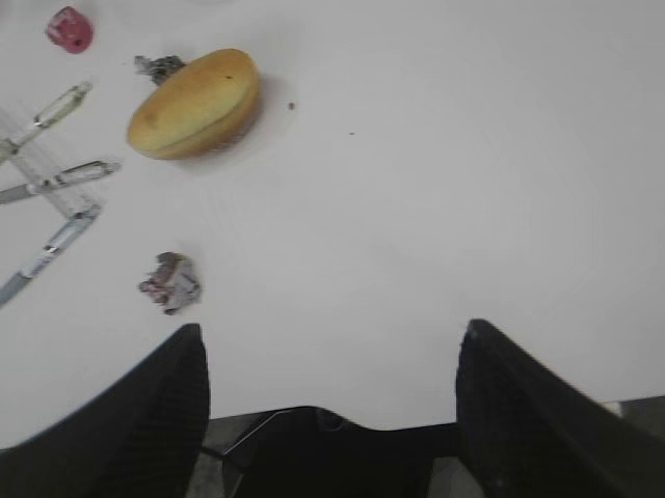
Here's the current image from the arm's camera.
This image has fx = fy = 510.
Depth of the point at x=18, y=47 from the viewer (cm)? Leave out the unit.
52.2
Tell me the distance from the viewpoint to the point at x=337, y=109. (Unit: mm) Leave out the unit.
413
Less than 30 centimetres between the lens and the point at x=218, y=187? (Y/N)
N
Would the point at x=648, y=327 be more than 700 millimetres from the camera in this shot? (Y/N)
N
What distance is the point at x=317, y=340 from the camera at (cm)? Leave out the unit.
38.7
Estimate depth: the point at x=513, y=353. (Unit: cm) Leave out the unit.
9.9
